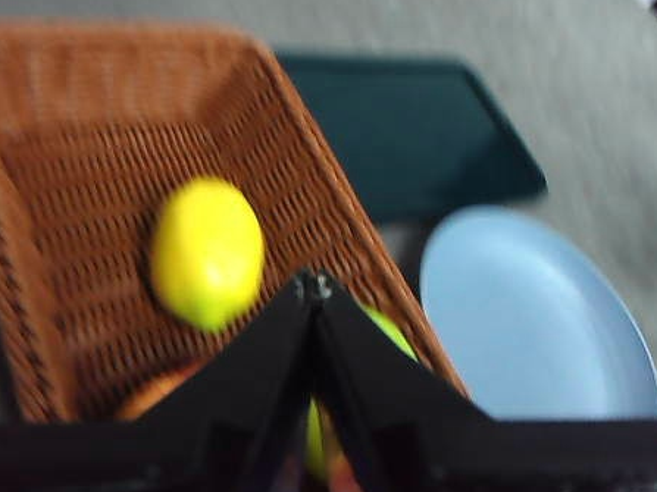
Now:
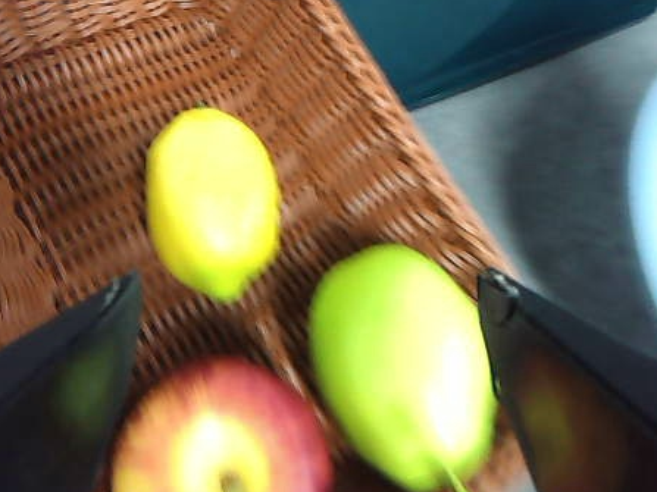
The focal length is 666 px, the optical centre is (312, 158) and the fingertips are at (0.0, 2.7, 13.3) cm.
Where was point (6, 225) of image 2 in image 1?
[30, 246]
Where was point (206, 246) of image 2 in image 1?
[205, 280]
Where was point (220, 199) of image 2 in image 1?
[222, 243]
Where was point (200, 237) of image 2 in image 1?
[202, 272]
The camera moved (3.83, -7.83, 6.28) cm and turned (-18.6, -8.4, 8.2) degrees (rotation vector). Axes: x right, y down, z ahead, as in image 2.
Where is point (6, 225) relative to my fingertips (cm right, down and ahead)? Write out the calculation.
Match in image 1: (30, 246)
Lens distortion: small
With the camera's turn undone = (30, 246) rotated by (18.6, 8.4, -8.2) degrees = (139, 60)
Shift in y = 60 − 225 = -165 px
Pixels from centre = 60 − 158 = -98 px
Depth = (focal length × move down − pixels from centre × move ahead) ÷ shift = (666 × (-7.83) − (-98) × 6.28) ÷ (-165) = (-5214.78 − (-615.44)) ÷ (-165) = -4599.34 ÷ (-165) = 27.9 cm
Right of the camera = (x − centre x) × depth ÷ focal length = (6 − 312) × 27.9 ÷ 666 = -12.8 cm
Down from the camera = (y − centre y) × depth ÷ focal length = (225 − 158) × 27.9 ÷ 666 = 2.8 cm
Offset = (right, down, depth) − fingertips = (-12.8, 2.8, 27.9) − (0.0, 2.7, 13.3) = (-12.8, 0.1, 14.6) cm
If I closed now, would that point be between the fingertips? no
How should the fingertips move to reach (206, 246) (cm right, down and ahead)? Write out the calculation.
Match in image 1: (205, 280)
Lens distortion: small
With the camera's turn undone = (205, 280) rotated by (18.6, 8.4, -8.2) degrees = (307, 69)
Shift in y = 69 − 246 = -177 px
Pixels from centre = 69 − 158 = -89 px
Depth = (focal length × move down − pixels from centre × move ahead) ÷ shift = (666 × (-7.83) − (-89) × 6.28) ÷ (-177) = (-5214.78 − (-558.92)) ÷ (-177) = -4655.86 ÷ (-177) = 26.3 cm
Right of the camera = (x − centre x) × depth ÷ focal length = (206 − 312) × 26.3 ÷ 666 = -4.2 cm
Down from the camera = (y − centre y) × depth ÷ focal length = (246 − 158) × 26.3 ÷ 666 = 3.5 cm
Offset = (right, down, depth) − fingertips = (-4.2, 3.5, 26.3) − (0.0, 2.7, 13.3) = (-4.2, 0.8, 13.0) cm
If I closed now, would that point be between the fingertips? no
